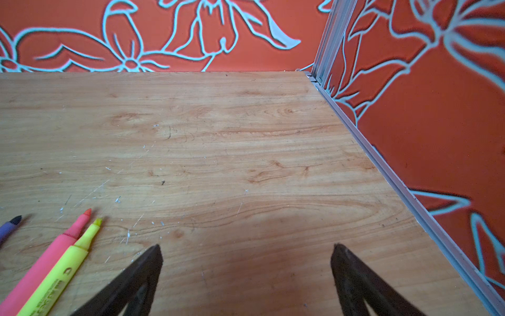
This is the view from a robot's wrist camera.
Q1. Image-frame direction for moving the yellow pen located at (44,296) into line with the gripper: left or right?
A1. right

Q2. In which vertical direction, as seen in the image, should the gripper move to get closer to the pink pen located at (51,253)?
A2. down

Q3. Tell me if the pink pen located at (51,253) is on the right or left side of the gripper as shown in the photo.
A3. left

